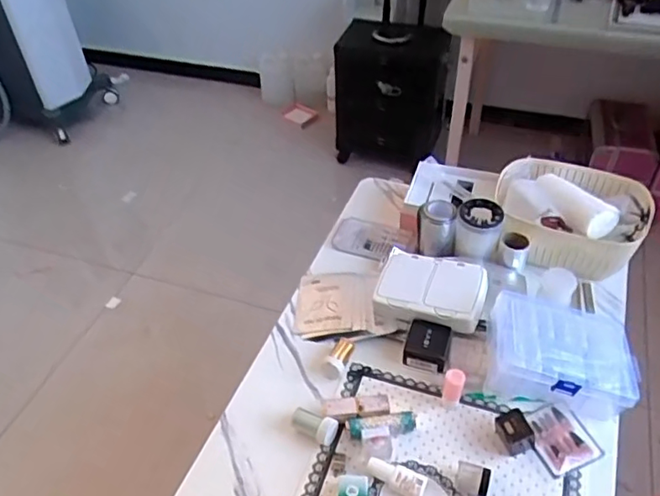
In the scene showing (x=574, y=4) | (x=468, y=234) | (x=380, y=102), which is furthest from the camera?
(x=380, y=102)

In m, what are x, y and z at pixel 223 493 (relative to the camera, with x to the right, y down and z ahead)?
(-0.118, 0.273, 0.652)

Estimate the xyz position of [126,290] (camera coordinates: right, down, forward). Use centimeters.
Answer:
(-64.5, 13.4, 185.6)

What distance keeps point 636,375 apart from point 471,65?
147.2cm

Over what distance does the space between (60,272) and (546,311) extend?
181.7 cm

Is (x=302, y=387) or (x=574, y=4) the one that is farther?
(x=574, y=4)

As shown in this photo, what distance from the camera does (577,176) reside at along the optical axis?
0.901 meters

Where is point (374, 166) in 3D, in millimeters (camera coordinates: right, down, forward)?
(179, -332, 2377)

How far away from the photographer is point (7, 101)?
244.3 cm

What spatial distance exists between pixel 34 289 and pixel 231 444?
1.664 metres

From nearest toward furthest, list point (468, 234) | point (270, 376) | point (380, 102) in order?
point (270, 376), point (468, 234), point (380, 102)

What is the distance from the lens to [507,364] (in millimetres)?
656

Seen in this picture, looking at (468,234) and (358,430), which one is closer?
(358,430)

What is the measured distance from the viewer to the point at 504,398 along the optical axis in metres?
0.711

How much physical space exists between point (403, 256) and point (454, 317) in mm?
135

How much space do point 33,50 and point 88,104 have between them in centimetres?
39.8

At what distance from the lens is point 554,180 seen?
0.887 metres

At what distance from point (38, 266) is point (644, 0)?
199.9 centimetres

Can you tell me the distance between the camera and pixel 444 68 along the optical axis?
80.14 inches

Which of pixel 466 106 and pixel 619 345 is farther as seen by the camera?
pixel 466 106

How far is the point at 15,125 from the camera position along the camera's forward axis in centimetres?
251.2

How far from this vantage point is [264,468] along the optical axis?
0.666 metres

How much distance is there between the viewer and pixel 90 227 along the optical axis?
7.265ft
